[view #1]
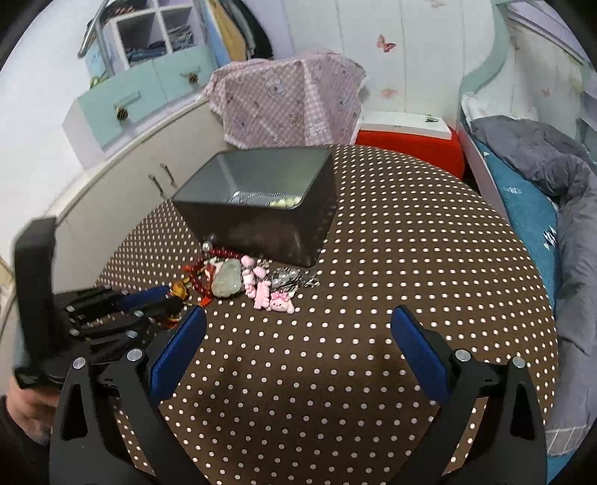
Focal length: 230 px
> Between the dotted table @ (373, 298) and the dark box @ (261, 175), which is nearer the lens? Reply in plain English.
That would be the dotted table.
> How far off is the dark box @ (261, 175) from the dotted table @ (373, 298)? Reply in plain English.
Close to 18.4 centimeters.
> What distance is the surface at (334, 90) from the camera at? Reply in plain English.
Approximately 92.6 centimeters.
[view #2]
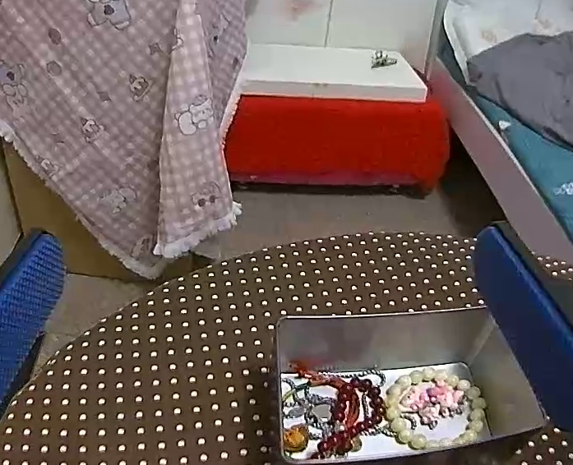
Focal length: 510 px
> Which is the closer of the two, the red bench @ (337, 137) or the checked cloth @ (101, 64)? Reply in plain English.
The checked cloth, I think.
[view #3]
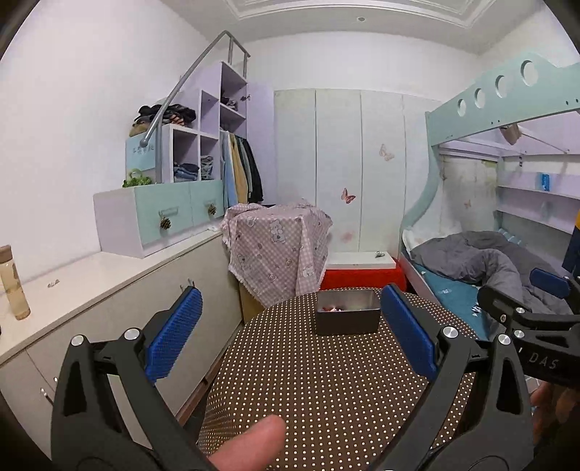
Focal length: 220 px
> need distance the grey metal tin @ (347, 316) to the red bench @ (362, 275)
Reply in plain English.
Just about 126.1 centimeters.
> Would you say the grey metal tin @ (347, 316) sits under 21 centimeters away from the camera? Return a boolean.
false
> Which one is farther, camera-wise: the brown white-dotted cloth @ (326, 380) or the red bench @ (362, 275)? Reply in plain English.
The farther one is the red bench.
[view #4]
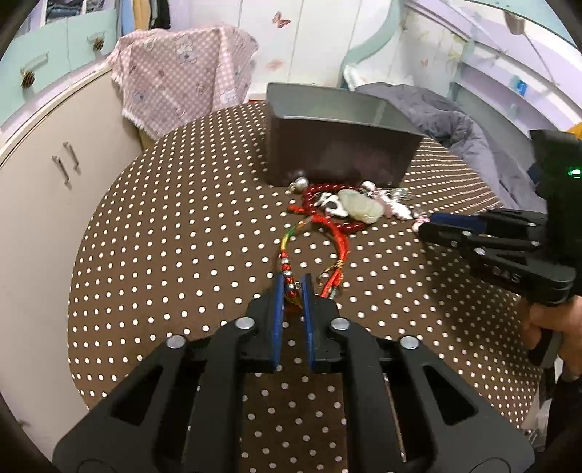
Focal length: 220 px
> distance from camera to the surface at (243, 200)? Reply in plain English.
Around 18.2 centimeters.
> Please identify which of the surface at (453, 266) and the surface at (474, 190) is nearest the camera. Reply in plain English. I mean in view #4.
Should be the surface at (453, 266).
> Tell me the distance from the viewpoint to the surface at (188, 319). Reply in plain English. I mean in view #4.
Estimated at 11.6 centimeters.
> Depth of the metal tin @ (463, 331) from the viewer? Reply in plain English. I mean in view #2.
That's 31.5 centimeters.
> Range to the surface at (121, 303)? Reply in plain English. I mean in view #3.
52.2 centimeters.
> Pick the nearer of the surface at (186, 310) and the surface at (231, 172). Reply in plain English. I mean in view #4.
the surface at (186, 310)
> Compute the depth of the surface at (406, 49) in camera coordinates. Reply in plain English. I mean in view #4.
Roughly 119.0 centimeters.
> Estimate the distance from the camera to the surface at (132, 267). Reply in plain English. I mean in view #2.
Somewhere near 115.8 centimeters.
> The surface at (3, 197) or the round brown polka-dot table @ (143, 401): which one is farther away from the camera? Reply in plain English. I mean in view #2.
the surface at (3, 197)
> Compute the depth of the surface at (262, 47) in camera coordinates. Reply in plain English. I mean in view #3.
Close to 167.4 centimeters.
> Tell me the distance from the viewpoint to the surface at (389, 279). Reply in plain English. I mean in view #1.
About 17.6 centimeters from the camera.
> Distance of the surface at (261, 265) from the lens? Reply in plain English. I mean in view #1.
20.6 centimeters, roughly.
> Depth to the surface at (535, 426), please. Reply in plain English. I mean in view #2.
About 23.7 centimeters from the camera.
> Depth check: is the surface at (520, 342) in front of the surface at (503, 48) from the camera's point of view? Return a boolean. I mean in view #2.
true
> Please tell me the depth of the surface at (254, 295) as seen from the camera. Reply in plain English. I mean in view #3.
The depth is 132.1 centimeters.
